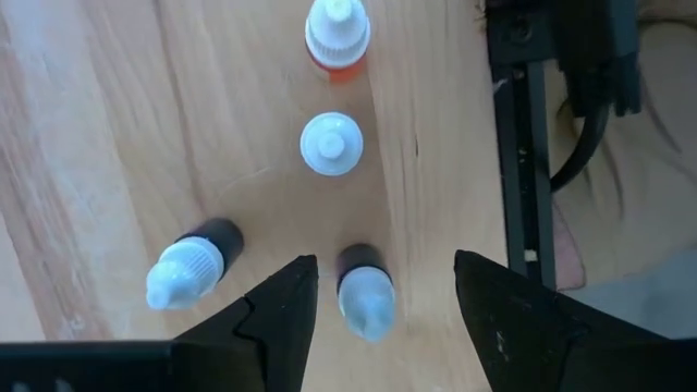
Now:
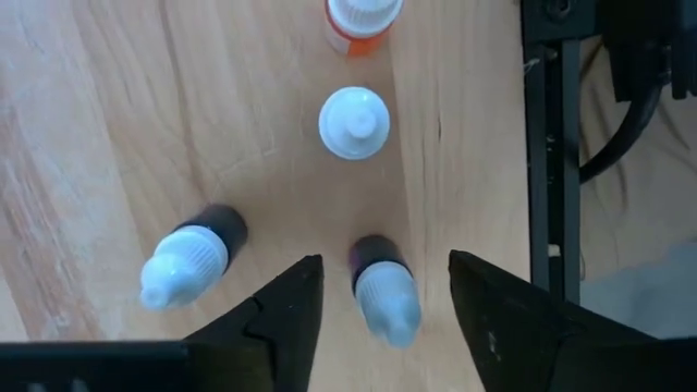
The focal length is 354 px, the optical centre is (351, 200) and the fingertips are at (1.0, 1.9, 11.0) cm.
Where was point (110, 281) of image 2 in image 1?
[120, 288]
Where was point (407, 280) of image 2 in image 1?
[385, 283]
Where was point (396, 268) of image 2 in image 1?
[376, 272]
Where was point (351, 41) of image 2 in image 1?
[329, 72]
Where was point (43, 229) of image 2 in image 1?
[61, 242]
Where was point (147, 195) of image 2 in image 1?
[153, 209]
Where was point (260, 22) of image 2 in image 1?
[253, 56]
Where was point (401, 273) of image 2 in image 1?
[380, 277]
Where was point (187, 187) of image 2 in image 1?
[189, 202]
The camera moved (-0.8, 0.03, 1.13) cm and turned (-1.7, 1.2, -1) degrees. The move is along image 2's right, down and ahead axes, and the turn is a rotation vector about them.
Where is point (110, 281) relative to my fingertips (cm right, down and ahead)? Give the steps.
Same point in image 1: (120, 288)
Lens distortion: small
With the camera's turn undone = (120, 288) rotated by (1.7, -1.2, 1) degrees = (109, 274)
Parallax in y = 274 - 281 = -7 px, too small to triangulate
Depth by eye ≈ 12.1 cm
Right of the camera = (x - centre x) · depth / focal length = (110 - 351) · 12.1 / 354 = -8.2 cm
Down from the camera = (y - centre y) · depth / focal length = (281 - 200) · 12.1 / 354 = 2.8 cm
From the fingertips = (right, down, depth) - fingertips = (-8.2, 2.8, 12.1) - (1.0, 1.9, 11.0) = (-9.2, 0.9, 1.1) cm
Between the fingers? no
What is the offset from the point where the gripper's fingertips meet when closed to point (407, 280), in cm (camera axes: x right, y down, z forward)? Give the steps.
Same point in image 1: (385, 283)
Lens distortion: small
With the camera's turn undone = (385, 283) rotated by (1.7, -1.2, 1) degrees = (376, 272)
Parallax in x = 376 - 407 = -31 px
Pixels from centre = 376 - 351 = 25 px
Depth = (focal length · move right - pixels from centre · move ahead) / parallax = (354 · (-0.8) - 25 · 1.13) / (-31) = (-283.2 - 28.25) / (-31) = -311.45 / (-31) = 10.0 cm
Right of the camera = (x - centre x) · depth / focal length = (407 - 351) · 10.0 / 354 = 1.6 cm
Down from the camera = (y - centre y) · depth / focal length = (280 - 200) · 10.0 / 354 = 2.3 cm
From the fingertips = (right, down, depth) - fingertips = (1.6, 2.3, 10.0) - (1.0, 1.9, 11.0) = (0.6, 0.4, -1.0) cm
Between the fingers? yes
